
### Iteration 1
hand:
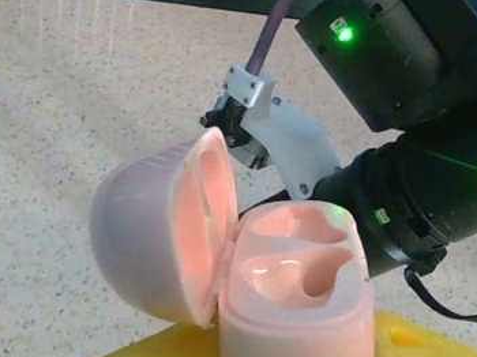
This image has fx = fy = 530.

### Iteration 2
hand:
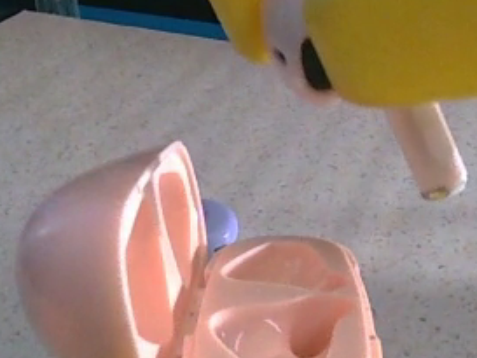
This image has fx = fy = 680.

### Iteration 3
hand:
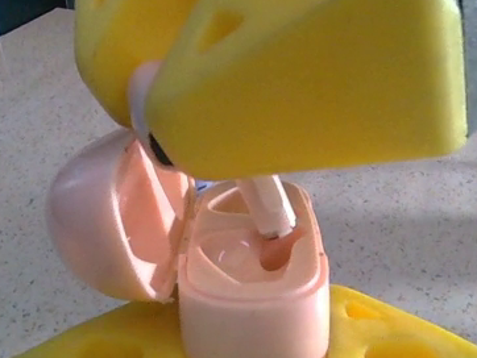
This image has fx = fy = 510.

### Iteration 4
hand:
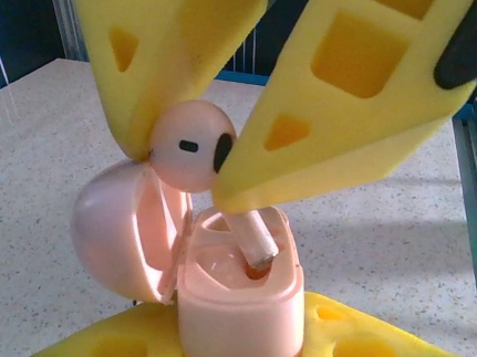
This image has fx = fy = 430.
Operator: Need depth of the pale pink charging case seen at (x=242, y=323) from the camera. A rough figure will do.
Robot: 59 millimeters
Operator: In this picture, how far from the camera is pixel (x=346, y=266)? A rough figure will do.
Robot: 393 millimeters
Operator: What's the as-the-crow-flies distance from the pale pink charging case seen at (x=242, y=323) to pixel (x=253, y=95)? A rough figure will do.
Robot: 638 millimeters
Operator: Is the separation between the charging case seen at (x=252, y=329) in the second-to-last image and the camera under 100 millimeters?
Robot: Yes
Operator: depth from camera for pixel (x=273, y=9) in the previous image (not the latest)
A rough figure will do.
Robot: 52 millimeters
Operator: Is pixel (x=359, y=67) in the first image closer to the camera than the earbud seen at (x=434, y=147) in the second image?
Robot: No
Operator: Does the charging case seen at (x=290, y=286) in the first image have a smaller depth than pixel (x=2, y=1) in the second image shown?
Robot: Yes
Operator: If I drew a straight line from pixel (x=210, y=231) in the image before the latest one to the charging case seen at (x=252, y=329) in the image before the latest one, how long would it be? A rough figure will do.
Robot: 18 millimeters
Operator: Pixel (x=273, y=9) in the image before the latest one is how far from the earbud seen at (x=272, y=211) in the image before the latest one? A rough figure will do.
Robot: 30 millimeters
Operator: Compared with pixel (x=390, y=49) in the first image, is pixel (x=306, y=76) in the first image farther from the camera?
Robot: Yes
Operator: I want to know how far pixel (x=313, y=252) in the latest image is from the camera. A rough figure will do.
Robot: 408 millimeters
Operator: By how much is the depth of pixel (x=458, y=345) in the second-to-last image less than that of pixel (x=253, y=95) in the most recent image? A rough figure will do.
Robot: 611 millimeters
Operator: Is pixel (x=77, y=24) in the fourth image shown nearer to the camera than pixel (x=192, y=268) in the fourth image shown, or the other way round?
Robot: Pixel (x=192, y=268) in the fourth image shown
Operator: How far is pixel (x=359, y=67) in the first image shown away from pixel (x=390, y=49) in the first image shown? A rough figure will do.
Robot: 15 millimeters
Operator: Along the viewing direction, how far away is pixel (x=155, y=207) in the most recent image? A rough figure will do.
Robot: 69 millimeters
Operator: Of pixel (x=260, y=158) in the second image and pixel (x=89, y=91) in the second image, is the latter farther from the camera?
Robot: Yes
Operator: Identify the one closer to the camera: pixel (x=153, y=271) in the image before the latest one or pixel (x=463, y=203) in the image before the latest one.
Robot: Pixel (x=153, y=271) in the image before the latest one
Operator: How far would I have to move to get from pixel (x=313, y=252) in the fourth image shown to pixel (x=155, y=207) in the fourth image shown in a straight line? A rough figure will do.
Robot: 356 millimeters
